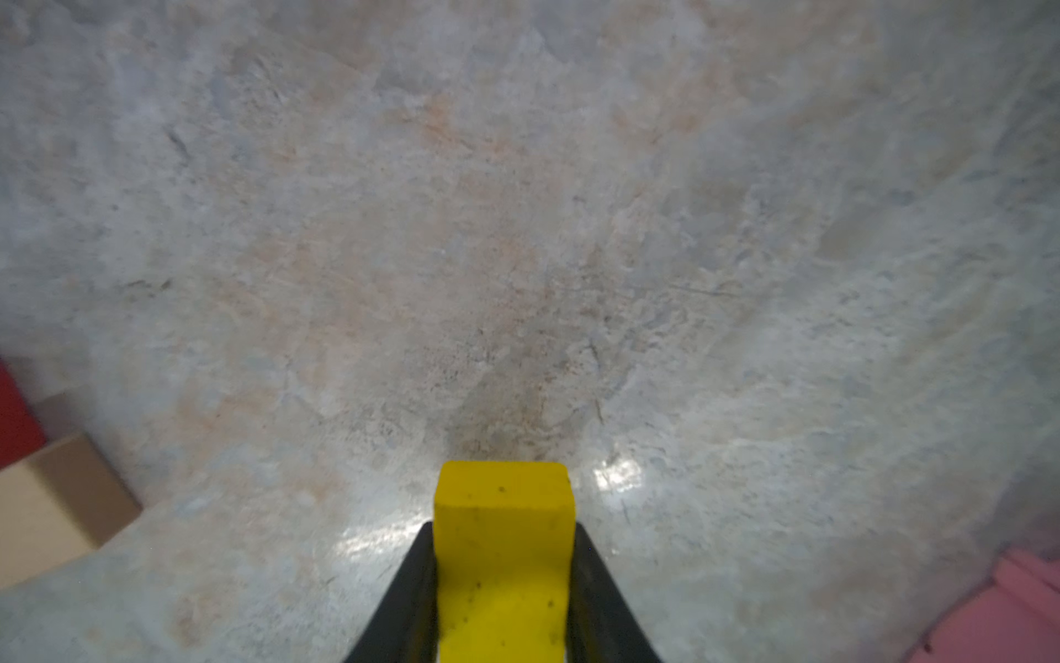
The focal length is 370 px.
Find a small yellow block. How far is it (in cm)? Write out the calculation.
Position in the image: (502, 505)
Edges: (437, 561), (570, 563)
Size in pixels = √((570 − 437)² + (563 − 561)²) = 133 px
Real size ≈ 2.8 cm
Distance from the camera = focal length × real size ÷ size in pixels = 370 × 2.8 ÷ 133 = 7.8 cm
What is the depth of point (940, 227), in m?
0.09
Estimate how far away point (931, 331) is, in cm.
9.6
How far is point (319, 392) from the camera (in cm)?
10.3
